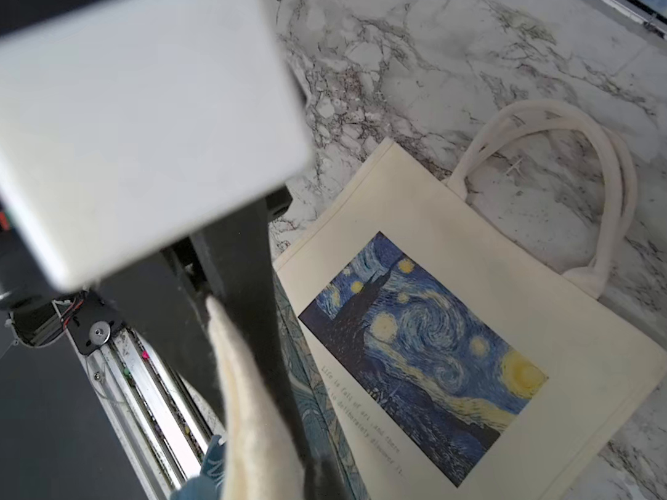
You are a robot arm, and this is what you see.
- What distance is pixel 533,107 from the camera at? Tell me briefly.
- 53.1 centimetres.
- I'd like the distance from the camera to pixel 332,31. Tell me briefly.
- 62.6 centimetres from the camera.
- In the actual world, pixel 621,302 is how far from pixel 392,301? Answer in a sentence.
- My estimate is 23.7 centimetres.
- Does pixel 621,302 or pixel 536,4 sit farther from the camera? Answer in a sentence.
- The farther one is pixel 536,4.
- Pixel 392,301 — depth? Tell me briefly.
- Somewhere near 49.2 centimetres.
